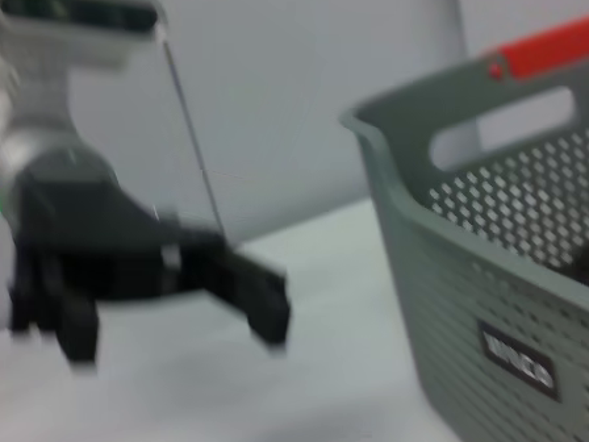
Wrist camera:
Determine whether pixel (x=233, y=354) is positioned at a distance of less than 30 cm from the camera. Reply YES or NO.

NO

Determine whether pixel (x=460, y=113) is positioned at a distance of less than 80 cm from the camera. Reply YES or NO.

YES

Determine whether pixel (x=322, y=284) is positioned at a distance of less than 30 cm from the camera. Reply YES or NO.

NO

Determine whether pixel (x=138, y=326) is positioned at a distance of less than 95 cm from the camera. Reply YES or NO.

YES

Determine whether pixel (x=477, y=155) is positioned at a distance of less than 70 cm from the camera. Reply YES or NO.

YES

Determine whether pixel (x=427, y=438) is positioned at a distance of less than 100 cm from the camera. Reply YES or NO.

YES

